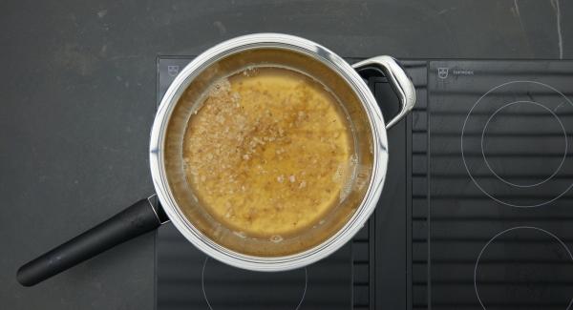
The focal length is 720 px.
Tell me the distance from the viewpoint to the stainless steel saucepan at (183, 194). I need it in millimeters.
812 mm
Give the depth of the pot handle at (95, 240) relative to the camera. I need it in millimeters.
842 mm
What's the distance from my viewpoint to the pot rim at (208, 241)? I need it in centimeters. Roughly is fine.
76 cm
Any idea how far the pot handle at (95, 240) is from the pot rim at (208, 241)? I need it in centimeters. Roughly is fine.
16 cm
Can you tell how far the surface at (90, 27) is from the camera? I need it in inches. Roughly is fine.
37 in
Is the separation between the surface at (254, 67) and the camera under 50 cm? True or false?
false
